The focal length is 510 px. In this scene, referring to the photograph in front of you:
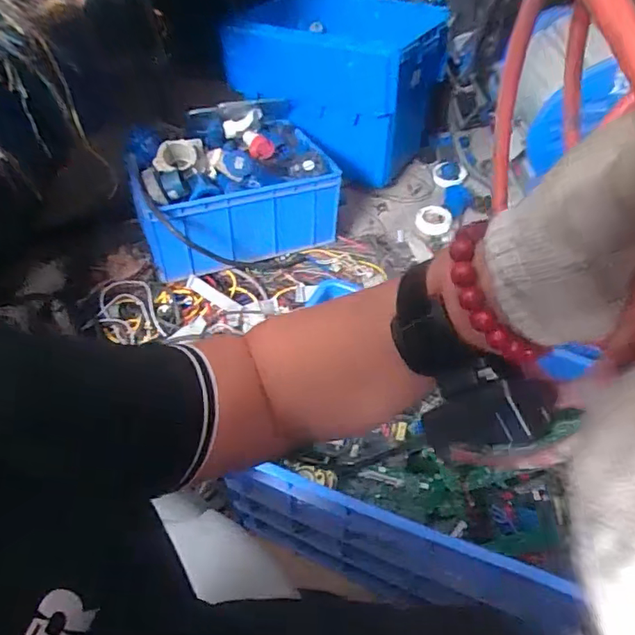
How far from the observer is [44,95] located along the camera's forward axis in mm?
1048

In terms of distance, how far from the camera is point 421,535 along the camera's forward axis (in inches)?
28.26

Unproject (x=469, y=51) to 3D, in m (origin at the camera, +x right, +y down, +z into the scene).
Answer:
(0.410, -0.718, 1.376)

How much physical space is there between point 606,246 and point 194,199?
1.167 m

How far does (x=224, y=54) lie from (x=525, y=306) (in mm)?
1480

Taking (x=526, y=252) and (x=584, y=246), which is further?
(x=526, y=252)

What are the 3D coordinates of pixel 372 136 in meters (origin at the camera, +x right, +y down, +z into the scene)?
(0.161, -0.534, 1.501)

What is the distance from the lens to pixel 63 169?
1157mm

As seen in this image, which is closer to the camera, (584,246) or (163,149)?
(584,246)

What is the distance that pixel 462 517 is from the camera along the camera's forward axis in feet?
2.915

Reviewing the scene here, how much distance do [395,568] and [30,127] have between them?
110.5 cm

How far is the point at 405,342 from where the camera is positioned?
281 mm

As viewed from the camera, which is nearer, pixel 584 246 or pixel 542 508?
pixel 584 246

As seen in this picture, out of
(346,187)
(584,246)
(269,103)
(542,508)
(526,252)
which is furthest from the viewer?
(346,187)

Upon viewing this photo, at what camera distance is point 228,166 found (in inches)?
48.53

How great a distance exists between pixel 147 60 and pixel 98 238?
1.499ft

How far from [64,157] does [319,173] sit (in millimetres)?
602

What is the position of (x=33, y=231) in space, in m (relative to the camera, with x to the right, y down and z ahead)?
(-0.689, -0.208, 1.233)

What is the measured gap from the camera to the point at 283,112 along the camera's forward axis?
1485 mm

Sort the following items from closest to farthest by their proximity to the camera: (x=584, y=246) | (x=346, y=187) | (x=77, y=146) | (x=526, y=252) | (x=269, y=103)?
1. (x=584, y=246)
2. (x=526, y=252)
3. (x=77, y=146)
4. (x=269, y=103)
5. (x=346, y=187)

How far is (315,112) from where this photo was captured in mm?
1475

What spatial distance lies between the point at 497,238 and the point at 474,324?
4.5cm

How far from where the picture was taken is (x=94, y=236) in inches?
51.95
